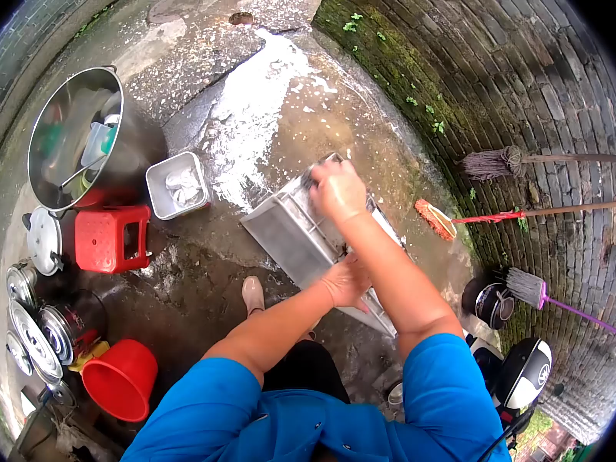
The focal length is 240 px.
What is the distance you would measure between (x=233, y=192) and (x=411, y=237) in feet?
3.260

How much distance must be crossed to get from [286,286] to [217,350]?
0.874m

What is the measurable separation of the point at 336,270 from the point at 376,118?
1.062m

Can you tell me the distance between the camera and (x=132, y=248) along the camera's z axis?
3.344ft

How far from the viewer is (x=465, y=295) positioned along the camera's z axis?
1447 millimetres

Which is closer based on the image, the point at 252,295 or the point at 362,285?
the point at 362,285

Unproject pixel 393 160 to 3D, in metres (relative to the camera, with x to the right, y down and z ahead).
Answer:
(0.477, -0.396, 1.225)

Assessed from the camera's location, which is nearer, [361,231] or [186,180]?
[361,231]

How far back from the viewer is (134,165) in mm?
688

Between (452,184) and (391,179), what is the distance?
40.2 cm

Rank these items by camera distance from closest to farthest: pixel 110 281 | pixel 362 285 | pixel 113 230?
1. pixel 362 285
2. pixel 113 230
3. pixel 110 281

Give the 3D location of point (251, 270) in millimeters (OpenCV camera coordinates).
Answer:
(-266, 187, 1089)

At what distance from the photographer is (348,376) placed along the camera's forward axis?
1243mm

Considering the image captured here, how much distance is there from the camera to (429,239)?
4.357ft

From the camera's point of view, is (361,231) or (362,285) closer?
(361,231)

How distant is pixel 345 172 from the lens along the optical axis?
397mm

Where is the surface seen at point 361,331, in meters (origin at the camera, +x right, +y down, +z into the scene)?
(0.312, 0.575, 1.258)

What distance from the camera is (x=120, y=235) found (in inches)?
27.65

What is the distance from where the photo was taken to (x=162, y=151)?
86.9 cm

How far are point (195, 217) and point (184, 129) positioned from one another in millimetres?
443

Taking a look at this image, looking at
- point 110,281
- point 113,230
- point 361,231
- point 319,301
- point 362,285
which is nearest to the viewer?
point 361,231

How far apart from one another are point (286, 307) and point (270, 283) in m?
0.785

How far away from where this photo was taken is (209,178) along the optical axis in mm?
1019
